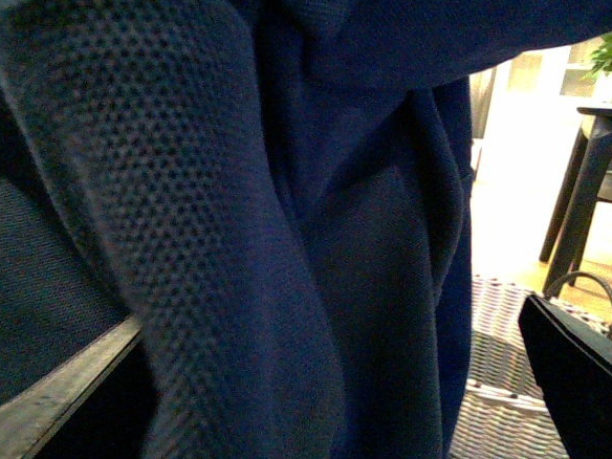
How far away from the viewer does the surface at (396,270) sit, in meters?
0.129 m
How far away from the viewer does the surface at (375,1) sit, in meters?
0.085 m
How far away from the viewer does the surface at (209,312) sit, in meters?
0.063 m
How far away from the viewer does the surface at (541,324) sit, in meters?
0.093 m
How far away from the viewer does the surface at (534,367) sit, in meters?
0.094 m
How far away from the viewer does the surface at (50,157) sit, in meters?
0.063 m
